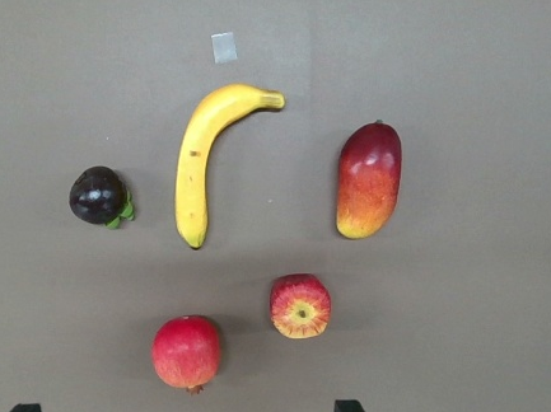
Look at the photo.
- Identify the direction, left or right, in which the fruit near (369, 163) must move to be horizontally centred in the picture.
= left
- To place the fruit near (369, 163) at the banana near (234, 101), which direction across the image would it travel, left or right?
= left
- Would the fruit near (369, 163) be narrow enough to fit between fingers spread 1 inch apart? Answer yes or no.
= no
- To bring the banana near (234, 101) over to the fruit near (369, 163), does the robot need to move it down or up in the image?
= down
